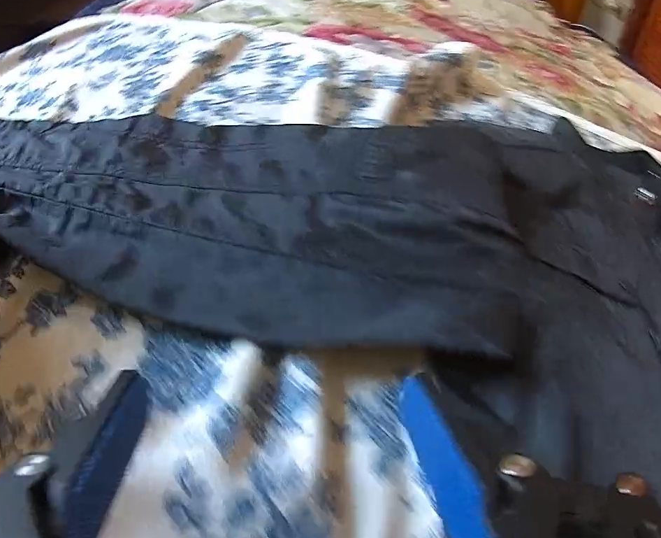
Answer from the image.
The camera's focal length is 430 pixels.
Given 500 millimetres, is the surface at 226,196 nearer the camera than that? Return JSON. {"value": true}
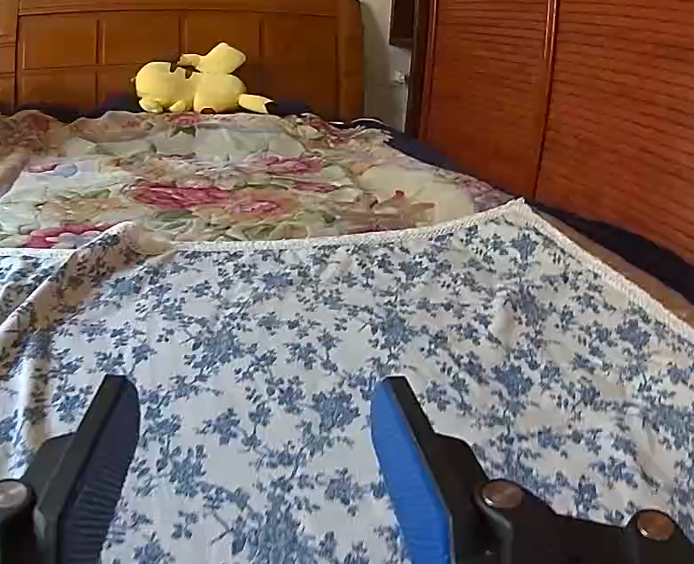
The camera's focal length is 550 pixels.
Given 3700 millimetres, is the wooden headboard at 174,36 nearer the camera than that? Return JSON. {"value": true}
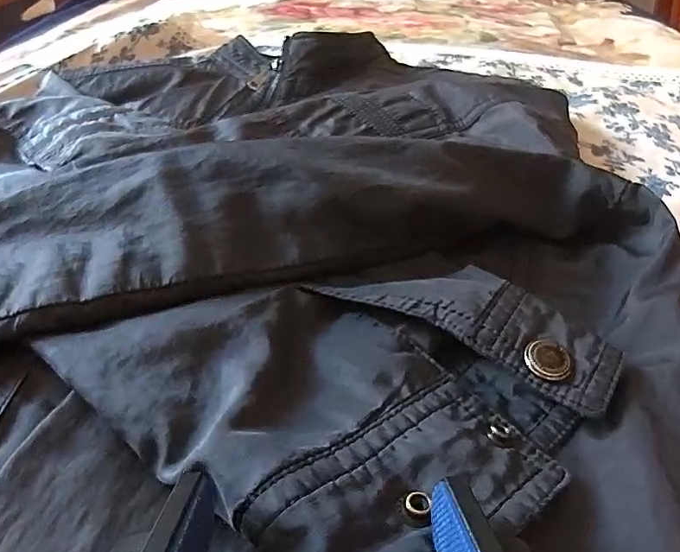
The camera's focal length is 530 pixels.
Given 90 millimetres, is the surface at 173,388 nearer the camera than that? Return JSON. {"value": false}
